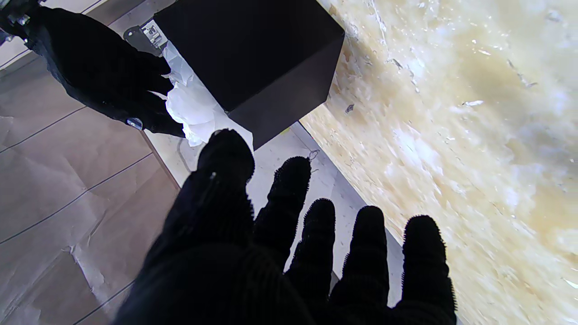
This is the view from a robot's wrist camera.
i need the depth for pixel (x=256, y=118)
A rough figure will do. I'd say 28 centimetres.
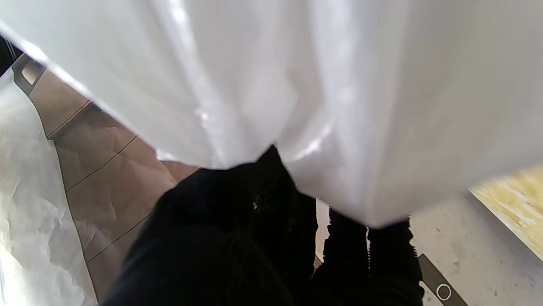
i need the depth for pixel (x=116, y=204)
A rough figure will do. I'd say 63 centimetres.
